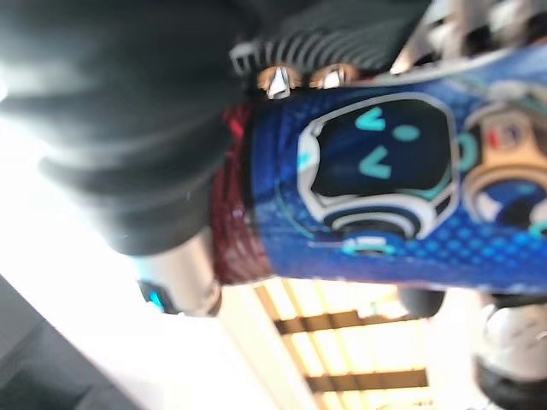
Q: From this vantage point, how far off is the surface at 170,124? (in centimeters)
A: 5.5 centimeters
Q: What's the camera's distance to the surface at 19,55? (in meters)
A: 0.042 meters
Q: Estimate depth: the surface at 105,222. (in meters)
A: 0.069 meters
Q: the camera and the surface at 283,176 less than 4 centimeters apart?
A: No
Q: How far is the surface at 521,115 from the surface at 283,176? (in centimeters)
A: 5.5 centimeters
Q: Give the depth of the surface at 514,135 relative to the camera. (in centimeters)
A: 5.8 centimeters
